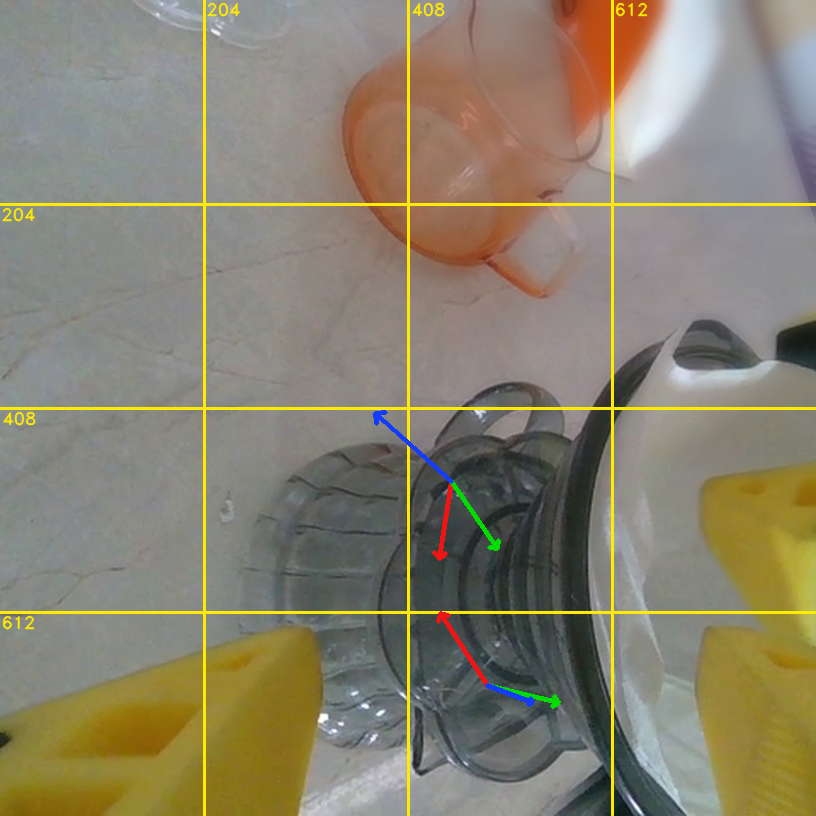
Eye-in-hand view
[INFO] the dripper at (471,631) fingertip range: 8.1 centimetres
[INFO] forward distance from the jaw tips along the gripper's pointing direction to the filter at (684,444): 4.4 centimetres
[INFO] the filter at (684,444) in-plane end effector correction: 3.4 centimetres right; 1.0 centimetres up
